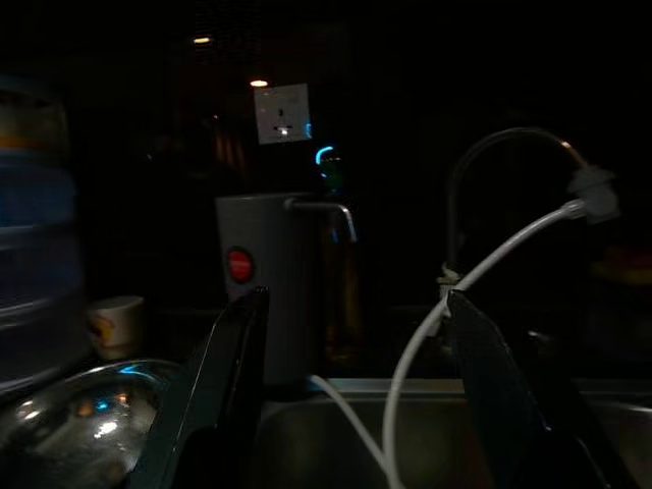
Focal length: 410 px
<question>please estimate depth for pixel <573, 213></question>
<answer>42.0 cm</answer>
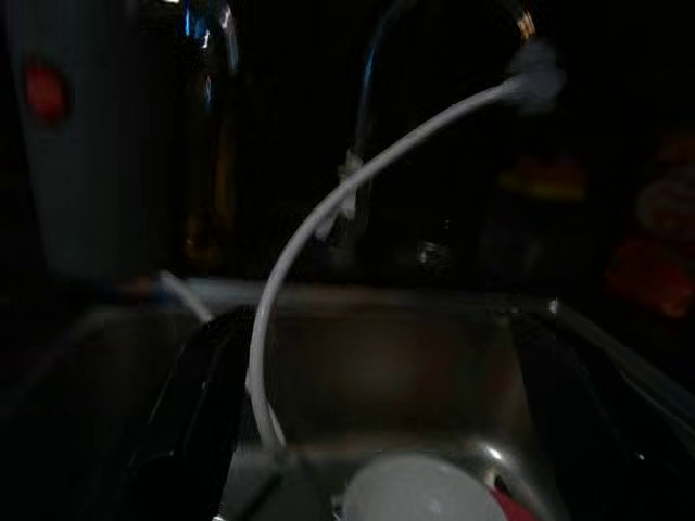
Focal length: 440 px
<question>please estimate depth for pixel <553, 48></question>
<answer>37.8 cm</answer>
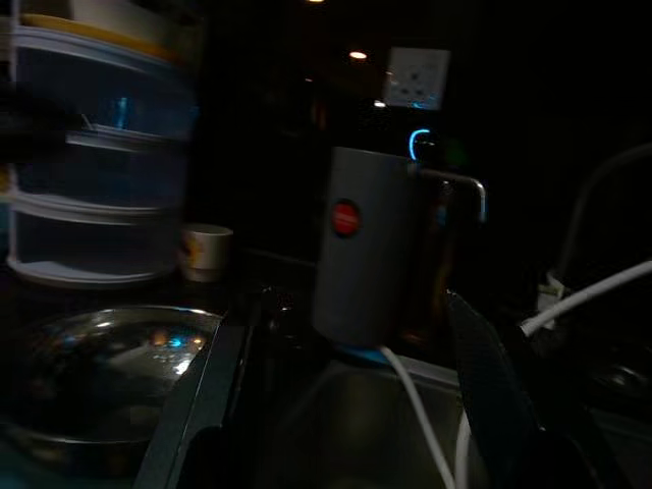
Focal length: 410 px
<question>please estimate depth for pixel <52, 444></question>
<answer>23.5 cm</answer>
